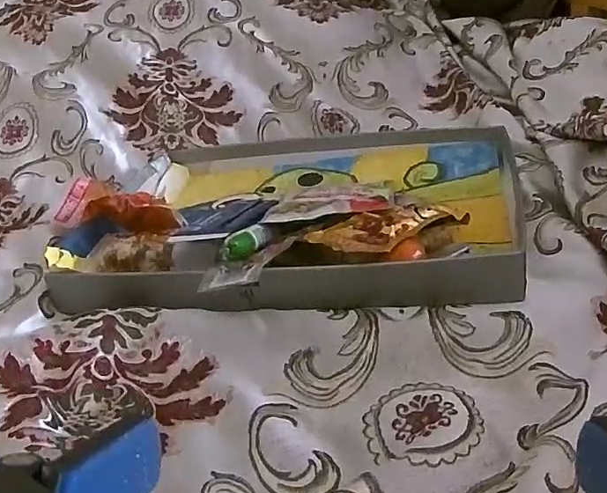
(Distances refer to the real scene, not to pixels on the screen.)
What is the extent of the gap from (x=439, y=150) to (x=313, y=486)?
397 mm

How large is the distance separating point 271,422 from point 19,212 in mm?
411

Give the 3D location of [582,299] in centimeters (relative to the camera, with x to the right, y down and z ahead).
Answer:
(17.6, 3.3, 38.7)

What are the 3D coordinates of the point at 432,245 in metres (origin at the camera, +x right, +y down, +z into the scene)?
(0.091, -0.001, 0.459)

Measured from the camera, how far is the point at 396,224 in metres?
0.434

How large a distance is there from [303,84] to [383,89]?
97 mm

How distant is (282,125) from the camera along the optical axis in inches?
29.31

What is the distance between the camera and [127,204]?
1.740ft

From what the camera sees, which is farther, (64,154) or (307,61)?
(307,61)

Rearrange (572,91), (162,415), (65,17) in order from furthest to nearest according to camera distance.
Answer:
(65,17)
(572,91)
(162,415)

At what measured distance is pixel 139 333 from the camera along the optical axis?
0.428 metres

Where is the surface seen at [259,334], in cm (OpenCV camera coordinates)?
(-2.8, 5.6, 41.6)

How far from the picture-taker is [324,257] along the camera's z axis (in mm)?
435

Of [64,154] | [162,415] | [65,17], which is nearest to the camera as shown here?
[162,415]

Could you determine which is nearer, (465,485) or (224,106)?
(465,485)

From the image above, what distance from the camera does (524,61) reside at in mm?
717

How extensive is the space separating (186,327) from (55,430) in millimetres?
118

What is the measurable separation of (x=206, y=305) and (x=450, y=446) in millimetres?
204

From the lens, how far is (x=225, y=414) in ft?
1.170

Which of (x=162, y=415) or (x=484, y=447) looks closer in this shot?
(x=484, y=447)

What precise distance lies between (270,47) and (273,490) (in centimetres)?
62.8

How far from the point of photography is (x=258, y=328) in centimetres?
42.0

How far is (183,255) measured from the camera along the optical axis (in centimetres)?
48.2
